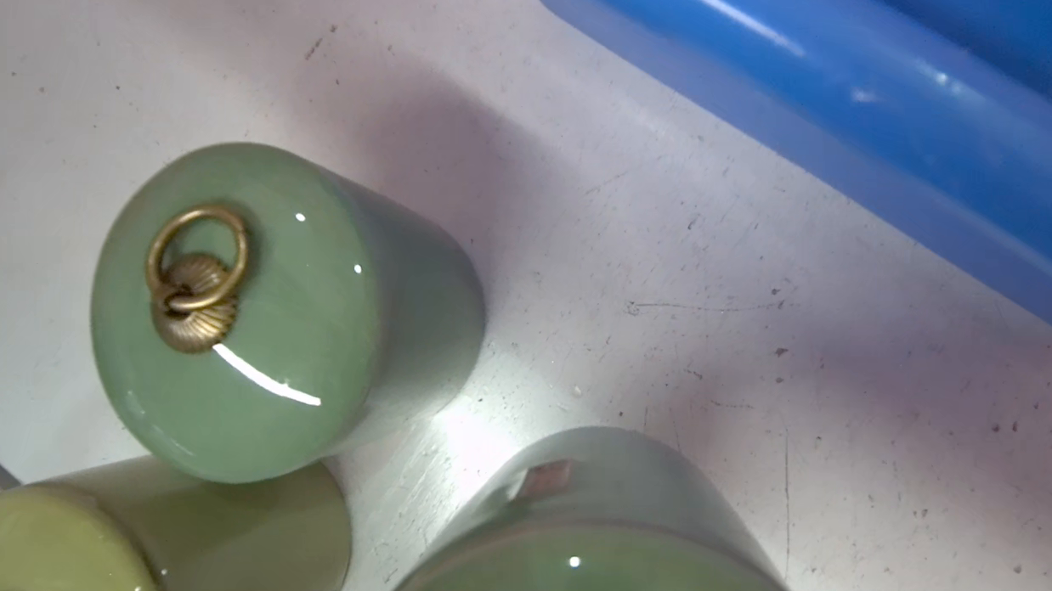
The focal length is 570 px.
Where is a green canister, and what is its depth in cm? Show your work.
Pixel: (289, 308)
Edges: (215, 146), (337, 449)
Apparent span = √((337 - 215)² + (449 - 146)²) = 327 px
Actual span ≈ 7.6 cm
Distance = focal length · actual span / apparent span = 570 · 7.6 / 327 = 13.2 cm
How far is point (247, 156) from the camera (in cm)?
14.1
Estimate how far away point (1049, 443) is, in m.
0.197
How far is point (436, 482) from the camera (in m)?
0.221
